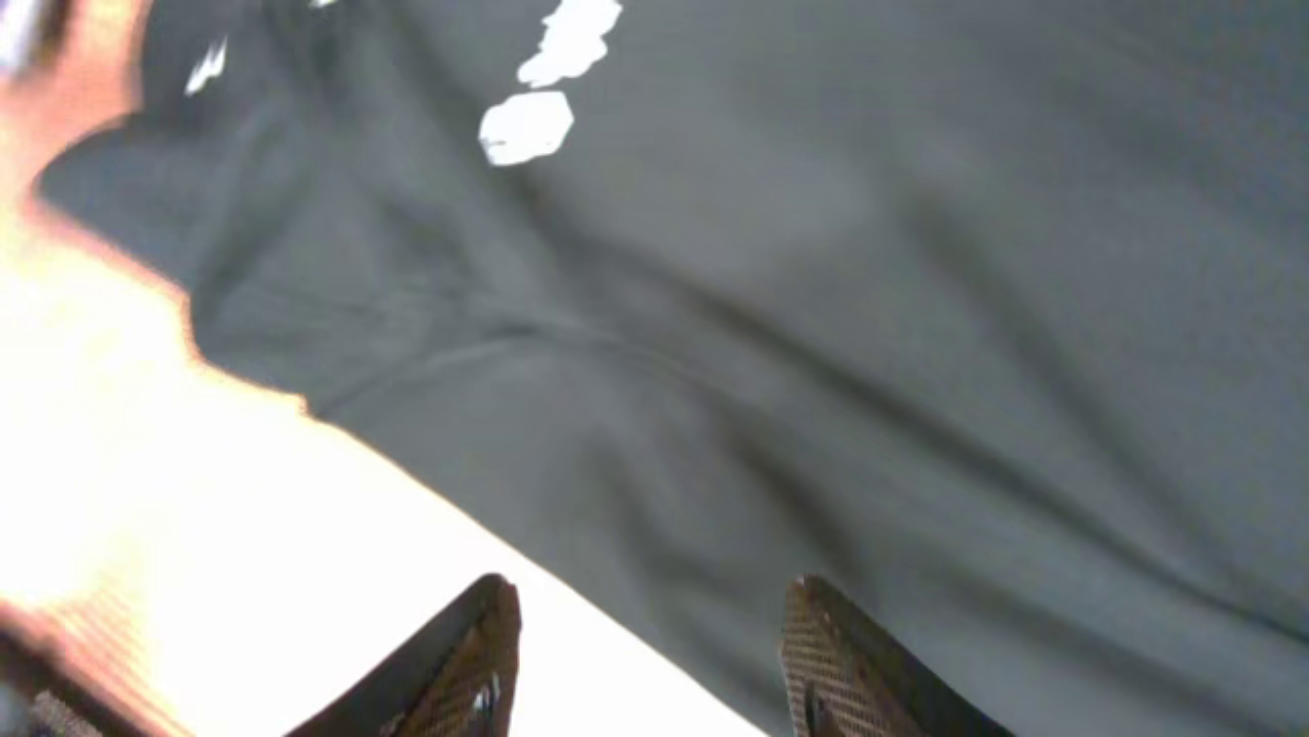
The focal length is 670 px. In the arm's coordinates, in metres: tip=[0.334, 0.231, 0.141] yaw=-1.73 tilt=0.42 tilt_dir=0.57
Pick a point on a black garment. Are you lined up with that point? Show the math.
Black garment: at (862, 330)
Going straight down, the gripper lands at: (768, 416)
Gap right in the image ≈ 0.030 m
Gap up in the image ≈ 0.031 m
Image right, in the arm's axes = (cos(yaw), sin(yaw)) = (cos(-1.73), sin(-1.73)) = (-0.159, -0.987)
Image up, in the arm's axes = (-sin(yaw), cos(yaw)) = (0.987, -0.159)
Move = gap right × image right + gap up × image up = 0.030 × (-0.159, -0.987) + 0.031 × (0.987, -0.159) = (0.026, -0.035) m
New position = tip + move = (0.334, 0.231) + (0.026, -0.035) = (0.360, 0.196) m
Distance to move = √(0.026² + (-0.035)²) = 0.044 m
Lined up (within 0.02 m)? 0.044 ≥ 0.02, so no
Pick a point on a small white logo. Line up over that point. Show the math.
Small white logo: at (207, 70)
Going straight down, the gripper lands at: (768, 416)
Gap right in the image ≈ -0.257 m
Gap up in the image ≈ 0.143 m
Image right, in the arm's axes = (cos(yaw), sin(yaw)) = (cos(-1.73), sin(-1.73)) = (-0.159, -0.987)
Image up, in the arm's axes = (-sin(yaw), cos(yaw)) = (0.987, -0.159)
Move = gap right × image right + gap up × image up = -0.257 × (-0.159, -0.987) + 0.143 × (0.987, -0.159) = (0.182, 0.231) m
New position = tip + move = (0.334, 0.231) + (0.182, 0.231) = (0.516, 0.462) m
Distance to move = √(0.182² + 0.231²) = 0.294 m
Lined up before the move (within 0.02 m)? 0.294 ≥ 0.02, so no
